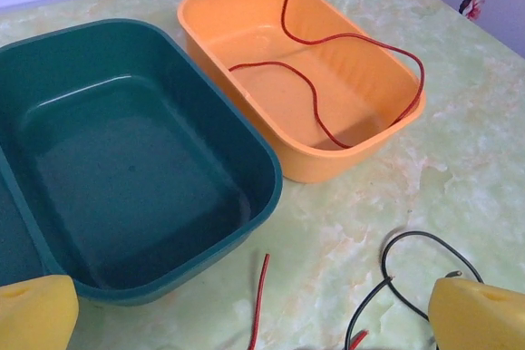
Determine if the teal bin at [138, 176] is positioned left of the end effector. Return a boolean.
True
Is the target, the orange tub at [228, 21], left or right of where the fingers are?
left
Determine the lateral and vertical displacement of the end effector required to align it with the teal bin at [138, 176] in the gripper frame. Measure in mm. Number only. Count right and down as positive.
-101, 89
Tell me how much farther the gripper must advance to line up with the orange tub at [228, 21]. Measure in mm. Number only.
375
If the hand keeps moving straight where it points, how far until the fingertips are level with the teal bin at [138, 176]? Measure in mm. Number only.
194
